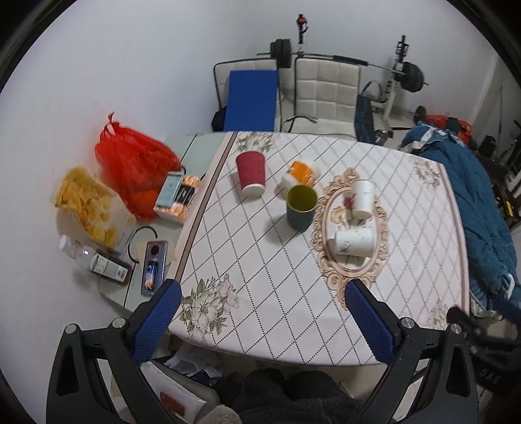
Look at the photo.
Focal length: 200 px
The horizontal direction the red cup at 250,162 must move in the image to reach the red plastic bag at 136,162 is left.
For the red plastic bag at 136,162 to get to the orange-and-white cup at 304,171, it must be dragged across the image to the right.
